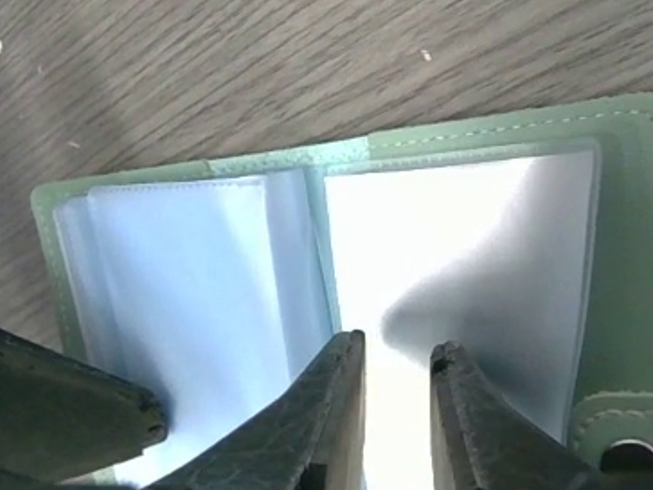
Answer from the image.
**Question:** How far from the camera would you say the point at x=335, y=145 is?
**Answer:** 6.3in.

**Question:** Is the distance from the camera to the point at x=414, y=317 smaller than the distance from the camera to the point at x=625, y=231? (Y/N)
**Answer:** N.

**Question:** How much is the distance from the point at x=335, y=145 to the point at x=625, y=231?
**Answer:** 2.4in.

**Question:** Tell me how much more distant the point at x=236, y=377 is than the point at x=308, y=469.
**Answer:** 3.7in.

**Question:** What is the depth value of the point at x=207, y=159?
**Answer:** 7.2in.

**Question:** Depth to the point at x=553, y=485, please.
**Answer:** 3.0in.

